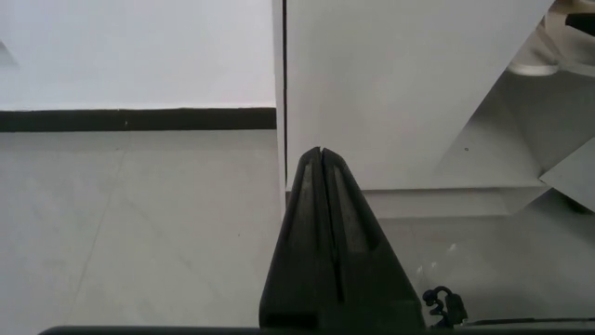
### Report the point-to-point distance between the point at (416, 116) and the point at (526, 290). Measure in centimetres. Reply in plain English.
I get 43.0 centimetres.

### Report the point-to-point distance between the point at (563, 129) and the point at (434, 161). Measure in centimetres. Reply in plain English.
I get 21.8 centimetres.

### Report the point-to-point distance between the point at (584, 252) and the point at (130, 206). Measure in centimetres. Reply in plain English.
I get 88.4 centimetres.

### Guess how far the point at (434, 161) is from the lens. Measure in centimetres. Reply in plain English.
Somewhere near 42.7 centimetres.

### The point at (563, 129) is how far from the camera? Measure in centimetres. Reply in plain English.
The depth is 45.3 centimetres.

